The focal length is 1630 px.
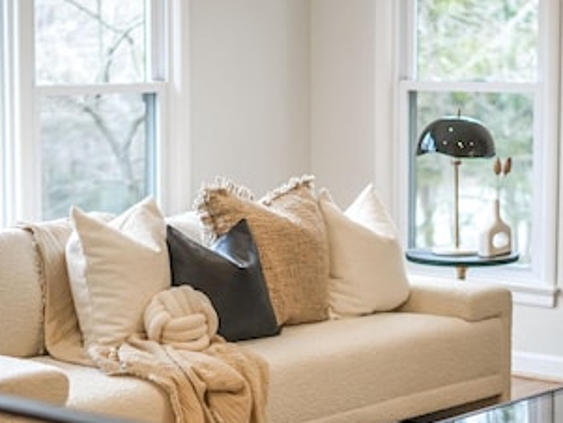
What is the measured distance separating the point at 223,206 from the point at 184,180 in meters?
1.46

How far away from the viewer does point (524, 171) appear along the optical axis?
22.7ft

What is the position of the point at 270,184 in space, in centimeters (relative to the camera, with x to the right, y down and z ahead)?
(-5, -12, 730)

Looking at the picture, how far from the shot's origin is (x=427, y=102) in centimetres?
722

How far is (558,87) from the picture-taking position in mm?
6681

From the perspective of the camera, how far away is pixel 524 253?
6.96 m

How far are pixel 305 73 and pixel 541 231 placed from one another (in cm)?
134

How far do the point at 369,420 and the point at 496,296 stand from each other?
0.85 m

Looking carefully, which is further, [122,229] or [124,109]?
[124,109]

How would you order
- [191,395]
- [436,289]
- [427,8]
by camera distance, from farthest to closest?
[427,8], [436,289], [191,395]

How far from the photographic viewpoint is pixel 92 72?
6635 mm

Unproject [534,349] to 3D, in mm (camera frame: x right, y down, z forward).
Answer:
(1068, 581, 6876)

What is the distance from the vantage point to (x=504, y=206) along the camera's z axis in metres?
7.02

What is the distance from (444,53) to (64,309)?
2769 millimetres

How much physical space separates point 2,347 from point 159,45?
93.4 inches

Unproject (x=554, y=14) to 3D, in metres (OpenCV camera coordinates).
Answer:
(1.12, -0.81, 6.67)

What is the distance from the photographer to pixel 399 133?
7.25 m

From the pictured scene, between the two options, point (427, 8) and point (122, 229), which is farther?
point (427, 8)

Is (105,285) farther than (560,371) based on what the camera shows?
No

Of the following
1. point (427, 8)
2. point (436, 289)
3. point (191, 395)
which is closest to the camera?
point (191, 395)

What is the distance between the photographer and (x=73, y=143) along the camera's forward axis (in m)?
6.58

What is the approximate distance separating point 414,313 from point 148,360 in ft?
4.69

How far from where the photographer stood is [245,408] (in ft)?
15.5
